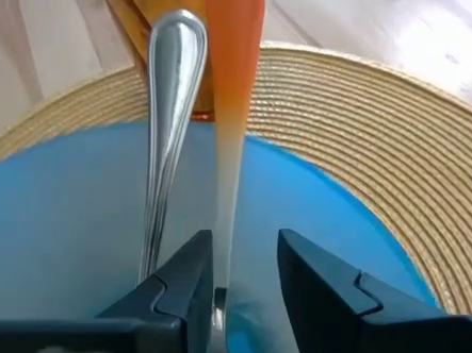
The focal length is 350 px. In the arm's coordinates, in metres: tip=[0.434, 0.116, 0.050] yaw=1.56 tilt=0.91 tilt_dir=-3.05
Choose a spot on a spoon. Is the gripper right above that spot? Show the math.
Spoon: at (177, 44)
Where the gripper would land: (257, 286)
Gap right in the picture: about -0.022 m
Gap up in the picture: about 0.062 m
Picture right, in the arm's axes = (cos(yaw), sin(yaw)) = (cos(1.56), sin(1.56)) = (0.011, 1.000)
Picture up, in the arm's axes = (-sin(yaw), cos(yaw)) = (-1.000, 0.011)
Move = gap right * picture right + gap up * picture up = -0.022 * (0.011, 1.000) + 0.062 * (-1.000, 0.011) = (-0.062, -0.021) m
Target = tip + move = (0.434, 0.116) + (-0.062, -0.021) = (0.372, 0.095) m
Distance to move = sqrt((-0.062)^2 + (-0.021)^2) = 0.065 m
Lined up (within 0.02 m)? 0.065 >= 0.02, so no
